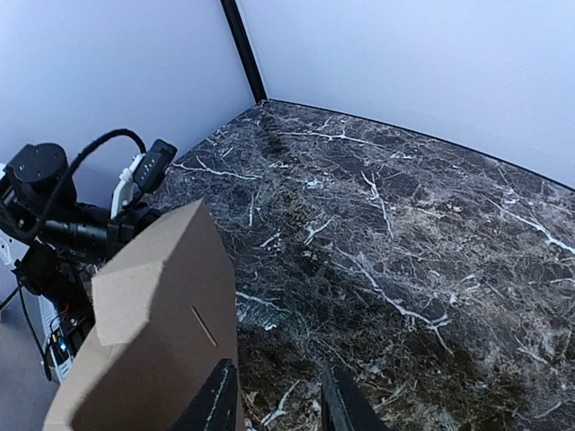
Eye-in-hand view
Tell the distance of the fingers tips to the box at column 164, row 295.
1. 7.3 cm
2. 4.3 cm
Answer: 1. 7.3 cm
